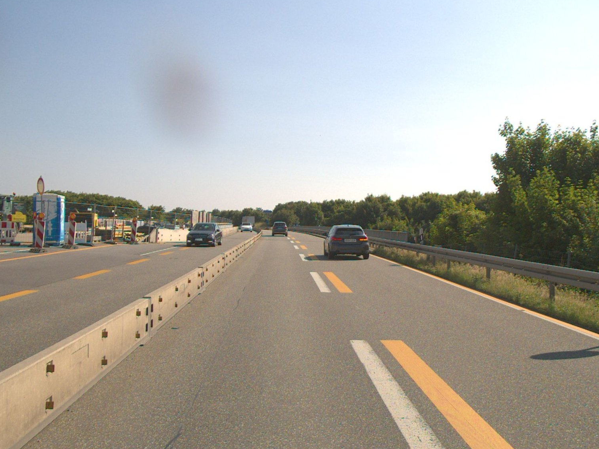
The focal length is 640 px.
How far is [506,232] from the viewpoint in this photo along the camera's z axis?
2350 cm

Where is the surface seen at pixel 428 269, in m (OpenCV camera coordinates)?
(4.33, 1.46, 21.59)

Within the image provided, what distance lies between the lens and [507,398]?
231 inches

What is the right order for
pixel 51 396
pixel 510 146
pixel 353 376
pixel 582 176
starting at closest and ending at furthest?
pixel 51 396 → pixel 353 376 → pixel 582 176 → pixel 510 146

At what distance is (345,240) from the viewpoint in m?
27.0

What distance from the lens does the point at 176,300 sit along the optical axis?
10.6 m

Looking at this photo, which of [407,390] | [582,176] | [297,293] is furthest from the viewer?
[582,176]

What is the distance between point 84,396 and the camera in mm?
5653

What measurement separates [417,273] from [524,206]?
675cm

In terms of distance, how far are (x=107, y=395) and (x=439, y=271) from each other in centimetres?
1580

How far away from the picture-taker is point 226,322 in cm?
1016

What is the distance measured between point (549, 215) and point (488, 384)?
17608mm

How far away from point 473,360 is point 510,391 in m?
1.37

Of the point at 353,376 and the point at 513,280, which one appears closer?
the point at 353,376

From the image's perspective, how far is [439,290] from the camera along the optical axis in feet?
49.9

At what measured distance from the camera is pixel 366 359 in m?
7.48

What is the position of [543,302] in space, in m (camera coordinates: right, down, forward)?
(4.86, 1.47, 12.78)

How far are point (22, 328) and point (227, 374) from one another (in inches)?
164

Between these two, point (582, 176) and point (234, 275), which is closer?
point (234, 275)

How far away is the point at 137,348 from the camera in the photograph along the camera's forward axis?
25.2 feet

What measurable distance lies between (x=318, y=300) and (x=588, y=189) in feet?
46.8

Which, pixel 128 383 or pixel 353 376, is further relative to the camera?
pixel 353 376

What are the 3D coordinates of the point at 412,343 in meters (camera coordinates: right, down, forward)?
(1.51, 1.51, 8.57)
